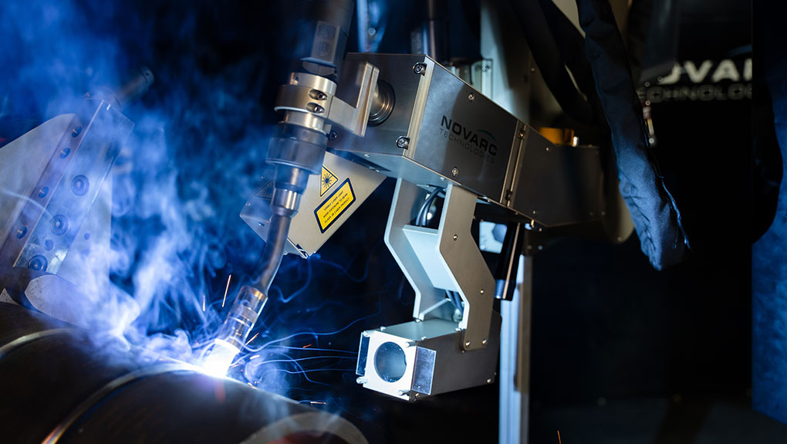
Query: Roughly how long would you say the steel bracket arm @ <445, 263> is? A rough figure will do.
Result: 21 cm.
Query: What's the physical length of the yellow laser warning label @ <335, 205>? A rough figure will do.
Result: 6 cm.
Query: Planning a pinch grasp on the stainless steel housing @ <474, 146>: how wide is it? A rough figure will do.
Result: 9 cm.
